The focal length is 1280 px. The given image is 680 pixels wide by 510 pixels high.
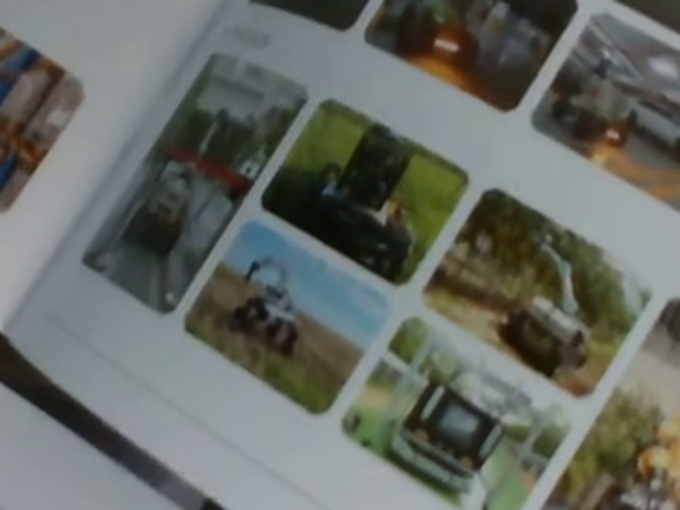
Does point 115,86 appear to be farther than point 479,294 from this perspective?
Yes

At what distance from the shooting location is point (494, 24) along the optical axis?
278 millimetres

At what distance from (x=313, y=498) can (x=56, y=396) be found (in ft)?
0.288

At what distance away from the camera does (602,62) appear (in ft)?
0.885

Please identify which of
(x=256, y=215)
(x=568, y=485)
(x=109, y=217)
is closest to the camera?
(x=568, y=485)

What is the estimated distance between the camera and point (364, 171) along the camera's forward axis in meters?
0.276

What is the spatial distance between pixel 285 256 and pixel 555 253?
57mm

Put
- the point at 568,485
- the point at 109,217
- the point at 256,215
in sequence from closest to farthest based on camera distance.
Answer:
the point at 568,485, the point at 256,215, the point at 109,217

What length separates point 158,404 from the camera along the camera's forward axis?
0.274m

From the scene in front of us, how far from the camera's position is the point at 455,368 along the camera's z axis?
25.8cm

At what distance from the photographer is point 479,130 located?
0.890ft

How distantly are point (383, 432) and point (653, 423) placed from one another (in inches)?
2.11

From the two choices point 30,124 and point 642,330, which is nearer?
point 642,330

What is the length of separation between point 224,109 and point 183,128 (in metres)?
0.012

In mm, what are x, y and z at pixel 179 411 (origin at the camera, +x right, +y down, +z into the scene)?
(-34, 33, 272)

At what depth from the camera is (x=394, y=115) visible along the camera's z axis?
0.912 ft

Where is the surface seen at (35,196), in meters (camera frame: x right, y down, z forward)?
(-0.075, -0.014, 0.325)

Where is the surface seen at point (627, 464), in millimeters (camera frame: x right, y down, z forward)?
(57, 41, 250)

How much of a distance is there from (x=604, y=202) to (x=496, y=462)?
57 millimetres

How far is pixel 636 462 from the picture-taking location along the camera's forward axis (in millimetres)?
250

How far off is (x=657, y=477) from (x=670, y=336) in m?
0.028

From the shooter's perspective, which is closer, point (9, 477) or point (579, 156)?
point (579, 156)

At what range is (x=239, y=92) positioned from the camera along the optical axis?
30.2 cm
